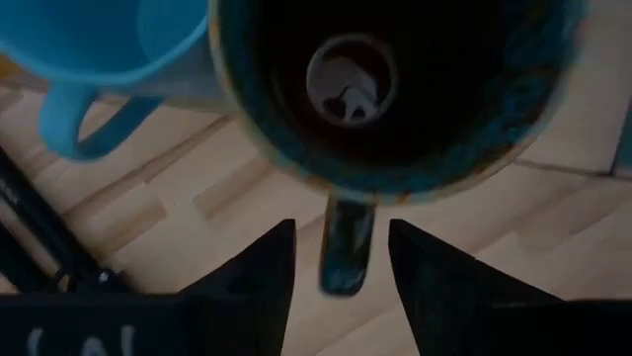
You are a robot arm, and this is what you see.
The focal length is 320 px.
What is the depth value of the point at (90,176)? approx. 34.2 centimeters
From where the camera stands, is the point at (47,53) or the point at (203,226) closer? the point at (47,53)
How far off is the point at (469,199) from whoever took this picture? approx. 36.1 centimeters
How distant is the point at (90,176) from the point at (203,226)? approx. 13.2 centimeters
